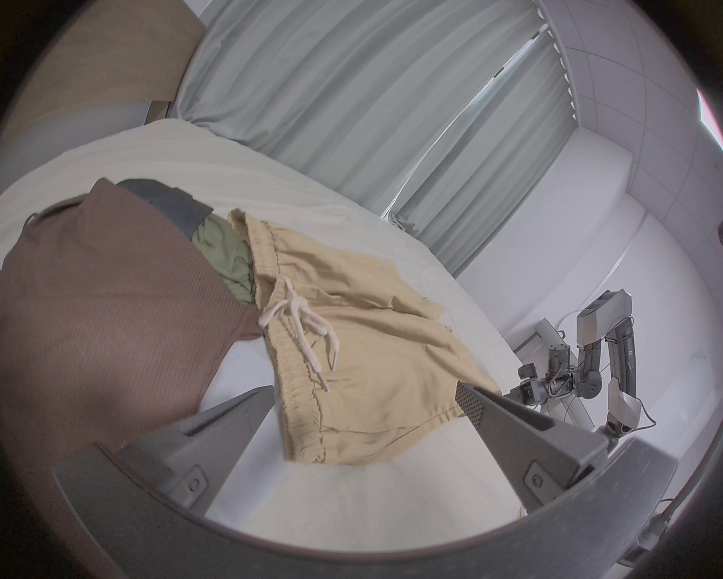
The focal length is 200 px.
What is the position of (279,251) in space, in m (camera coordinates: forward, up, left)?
(0.223, 0.047, 0.099)

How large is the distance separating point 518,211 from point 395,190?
166.2 centimetres

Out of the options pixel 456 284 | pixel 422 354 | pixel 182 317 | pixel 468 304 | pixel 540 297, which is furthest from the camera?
pixel 540 297

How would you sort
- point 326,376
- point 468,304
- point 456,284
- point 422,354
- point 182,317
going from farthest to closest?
point 456,284 → point 468,304 → point 422,354 → point 326,376 → point 182,317

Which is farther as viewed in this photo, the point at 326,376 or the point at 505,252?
the point at 505,252

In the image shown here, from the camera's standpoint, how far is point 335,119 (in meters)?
0.831

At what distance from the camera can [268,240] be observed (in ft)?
0.723

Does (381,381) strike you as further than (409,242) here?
No

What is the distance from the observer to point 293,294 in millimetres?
196

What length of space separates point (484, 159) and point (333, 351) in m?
1.805

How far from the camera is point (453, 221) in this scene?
1.652 meters

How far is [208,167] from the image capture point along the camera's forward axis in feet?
1.180

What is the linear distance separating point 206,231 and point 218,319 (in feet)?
0.412

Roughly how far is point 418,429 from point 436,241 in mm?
1832

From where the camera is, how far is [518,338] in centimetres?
190.4

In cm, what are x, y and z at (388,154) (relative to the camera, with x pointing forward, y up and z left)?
(106.2, 84.2, -17.0)

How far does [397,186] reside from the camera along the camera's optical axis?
4.083 feet

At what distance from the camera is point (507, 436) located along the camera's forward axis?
50 mm

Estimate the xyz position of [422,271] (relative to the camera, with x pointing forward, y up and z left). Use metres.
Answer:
(0.840, 0.082, -0.269)

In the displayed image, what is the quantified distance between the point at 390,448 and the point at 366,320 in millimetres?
172

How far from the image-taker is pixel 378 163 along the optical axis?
1.091m

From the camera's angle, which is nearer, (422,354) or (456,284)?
(422,354)

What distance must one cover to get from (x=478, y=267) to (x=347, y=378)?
7.790 feet
